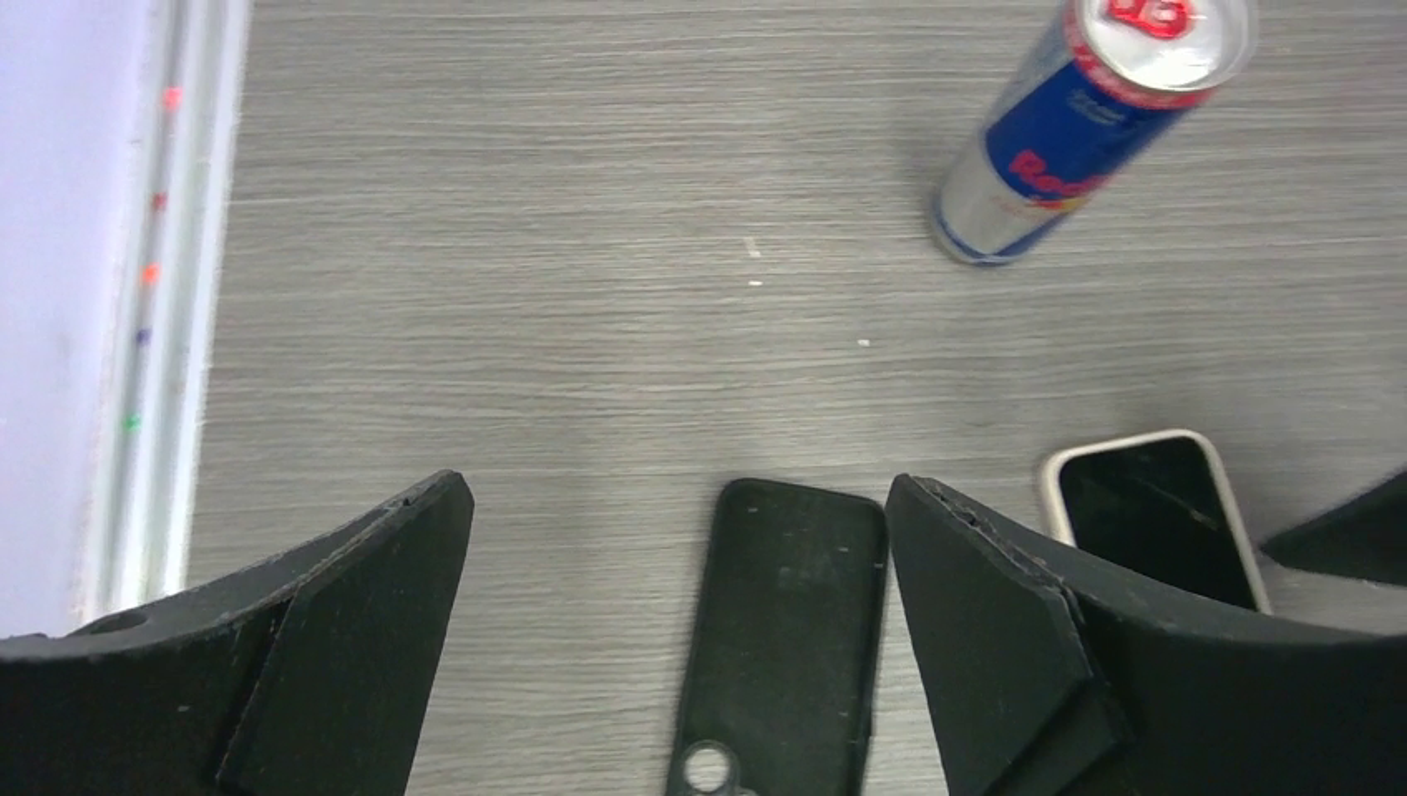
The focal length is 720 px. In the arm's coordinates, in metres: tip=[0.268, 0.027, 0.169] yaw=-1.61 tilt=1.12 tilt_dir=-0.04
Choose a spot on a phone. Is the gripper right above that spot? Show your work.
Phone: at (1135, 490)
Going straight down, the gripper lands at: (691, 534)
Error right in the image ≈ 0.188 m
Error up in the image ≈ 0.018 m
Image right, in the arm's axes = (cos(yaw), sin(yaw)) = (cos(-1.61), sin(-1.61)) = (-0.039, -0.999)
Image up, in the arm's axes = (-sin(yaw), cos(yaw)) = (0.999, -0.039)
Move = error right × image right + error up × image up = 0.188 × (-0.039, -0.999) + 0.018 × (0.999, -0.039) = (0.011, -0.189) m
New position = tip + move = (0.268, 0.027) + (0.011, -0.189) = (0.279, -0.162) m
Distance to move = √(0.011² + (-0.189)²) = 0.189 m
Lined up (within 0.02 m)? 0.189 ≥ 0.02, so no
